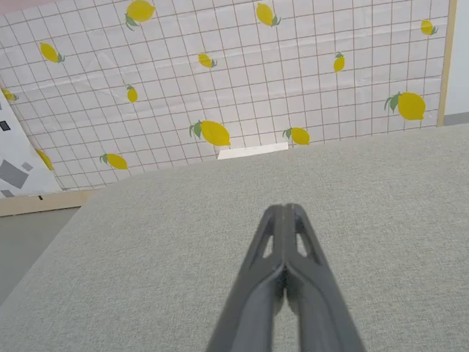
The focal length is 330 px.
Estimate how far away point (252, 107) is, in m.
0.974
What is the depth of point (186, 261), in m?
0.326
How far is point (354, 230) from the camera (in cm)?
31.8
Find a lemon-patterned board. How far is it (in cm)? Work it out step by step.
Position in the image: (243, 57)
Edge pixels: (7, 102), (447, 25)
Size in the image = sqrt((447 - 7)**2 + (102 - 25)**2) = 447 px
True size ~ 126.1 cm
Depth = focal length * true size / size in the image = 330 * 126.1 / 447 = 93.1 cm
